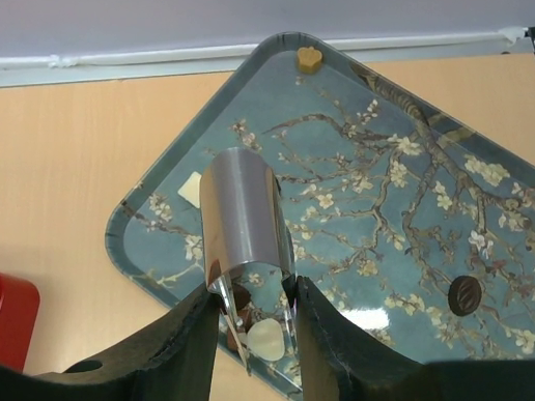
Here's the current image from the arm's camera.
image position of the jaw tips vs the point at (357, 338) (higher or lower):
Higher.
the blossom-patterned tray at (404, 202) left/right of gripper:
Right.
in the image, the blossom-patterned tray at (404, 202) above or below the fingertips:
Above.
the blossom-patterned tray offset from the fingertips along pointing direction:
7.6 inches.
